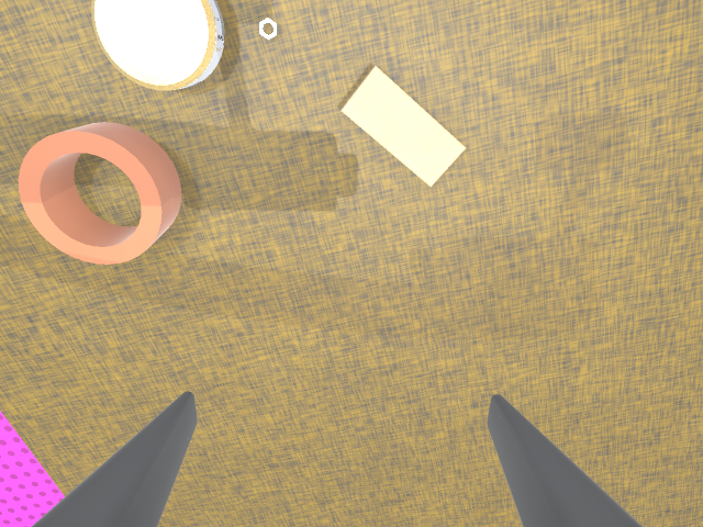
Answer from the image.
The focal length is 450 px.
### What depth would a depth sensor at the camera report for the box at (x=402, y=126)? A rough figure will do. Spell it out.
thirty-six centimetres

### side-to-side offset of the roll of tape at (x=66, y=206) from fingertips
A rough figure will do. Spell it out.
left by twenty-three centimetres

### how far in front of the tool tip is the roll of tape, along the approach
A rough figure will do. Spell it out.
twenty-five centimetres

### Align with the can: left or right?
left

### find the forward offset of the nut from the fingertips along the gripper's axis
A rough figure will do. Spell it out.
twenty-six centimetres

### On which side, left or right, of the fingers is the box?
right

